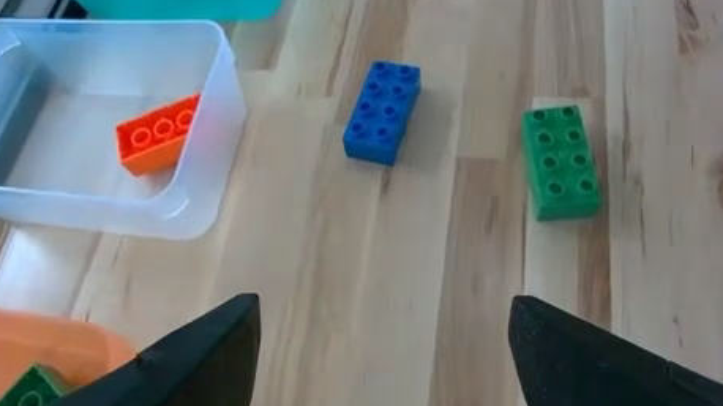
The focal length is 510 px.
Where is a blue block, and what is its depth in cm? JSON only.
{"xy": [392, 87], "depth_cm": 31.5}
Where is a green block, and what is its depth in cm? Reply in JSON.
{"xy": [559, 155], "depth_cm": 28.1}
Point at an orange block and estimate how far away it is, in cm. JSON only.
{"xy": [149, 135], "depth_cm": 33.1}
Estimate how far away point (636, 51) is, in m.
0.32
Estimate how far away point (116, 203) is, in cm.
27.0
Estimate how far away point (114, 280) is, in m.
0.32
